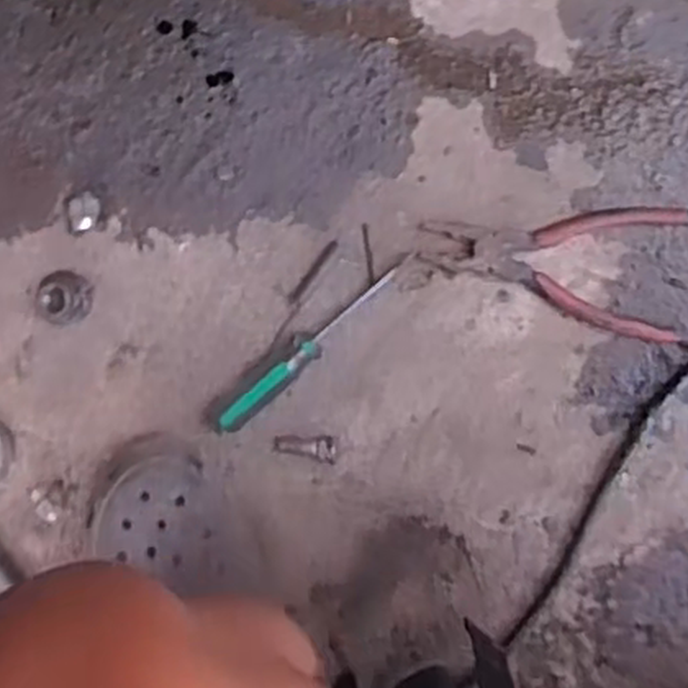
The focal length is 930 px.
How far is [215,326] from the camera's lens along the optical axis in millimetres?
672

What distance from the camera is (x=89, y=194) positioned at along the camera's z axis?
0.668 meters

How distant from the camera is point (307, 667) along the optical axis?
1.188ft

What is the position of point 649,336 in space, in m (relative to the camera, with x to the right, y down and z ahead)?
(0.203, -0.007, 0.634)

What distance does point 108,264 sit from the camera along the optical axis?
67.5 centimetres

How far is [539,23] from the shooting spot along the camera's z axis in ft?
2.060

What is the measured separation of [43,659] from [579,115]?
0.505m

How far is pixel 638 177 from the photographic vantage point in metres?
0.631

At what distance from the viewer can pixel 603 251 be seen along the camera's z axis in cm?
63.6

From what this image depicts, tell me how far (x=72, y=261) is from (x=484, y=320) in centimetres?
30.2

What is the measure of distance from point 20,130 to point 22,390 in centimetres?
19.5

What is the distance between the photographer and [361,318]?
66.0cm

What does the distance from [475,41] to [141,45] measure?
0.245m

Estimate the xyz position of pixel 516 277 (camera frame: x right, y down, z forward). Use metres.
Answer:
(0.119, -0.047, 0.644)

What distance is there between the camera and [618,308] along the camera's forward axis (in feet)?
2.085

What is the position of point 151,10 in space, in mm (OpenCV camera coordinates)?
(-143, -247, 657)

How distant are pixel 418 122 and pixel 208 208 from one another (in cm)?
16.3

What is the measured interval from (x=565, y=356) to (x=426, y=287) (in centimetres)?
10.4
